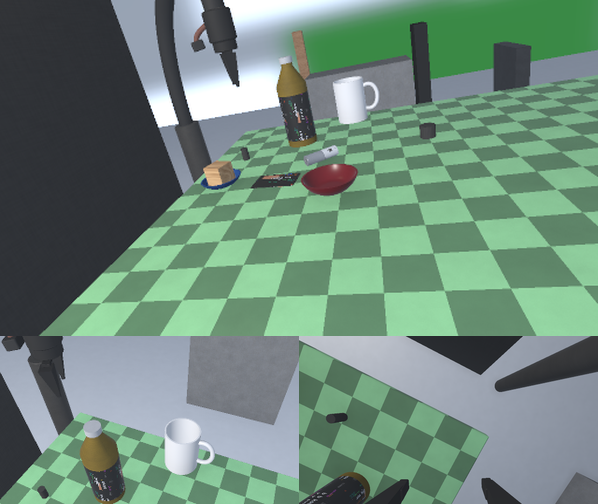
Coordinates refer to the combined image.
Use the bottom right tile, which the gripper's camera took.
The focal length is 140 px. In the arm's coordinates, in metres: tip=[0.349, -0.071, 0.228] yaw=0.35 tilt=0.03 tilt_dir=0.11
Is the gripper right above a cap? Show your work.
Cap: pixel (336, 418)
Spot straight below the gripper: (448, 437)
Offset right in the image ≈ -0.185 m
Offset up in the image ≈ 0.046 m
Image right, in the arm's axes = (cos(yaw), sin(yaw)) = (cos(0.35), sin(0.35)) = (0.939, 0.343)
Image up, in the arm's axes = (-sin(yaw), cos(yaw)) = (-0.343, 0.939)
Move = offset right × image right + offset up × image up = -0.185 × (0.939, 0.343) + 0.046 × (-0.343, 0.939) = (-0.189, -0.020) m
Goal = tip + move = (0.349, -0.071) + (-0.189, -0.020) = (0.160, -0.091) m
Length of the move = √((-0.189)² + (-0.020)²) = 0.190 m
Lined up (within 0.02 m)? 0.190 ≥ 0.02, so no
